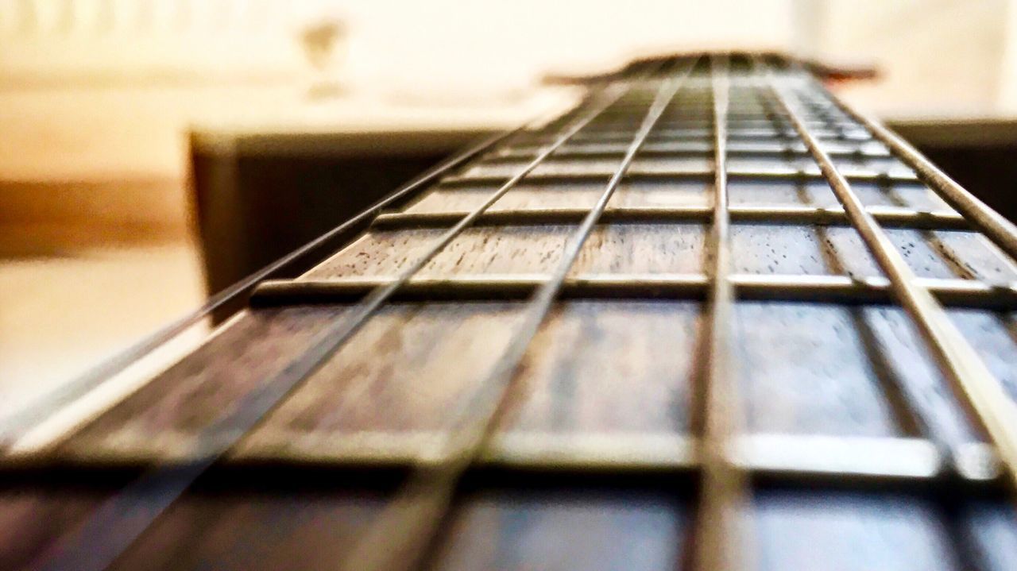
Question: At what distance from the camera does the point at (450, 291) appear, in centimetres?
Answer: Approx. 6.2 cm

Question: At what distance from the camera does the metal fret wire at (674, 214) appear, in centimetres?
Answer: Approx. 7.4 cm

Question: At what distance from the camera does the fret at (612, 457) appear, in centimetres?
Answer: Approx. 4.6 cm

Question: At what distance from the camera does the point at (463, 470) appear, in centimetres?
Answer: Approx. 4.6 cm

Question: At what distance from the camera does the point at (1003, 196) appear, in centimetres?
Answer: Approx. 11.1 cm

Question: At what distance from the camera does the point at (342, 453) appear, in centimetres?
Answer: Approx. 4.7 cm

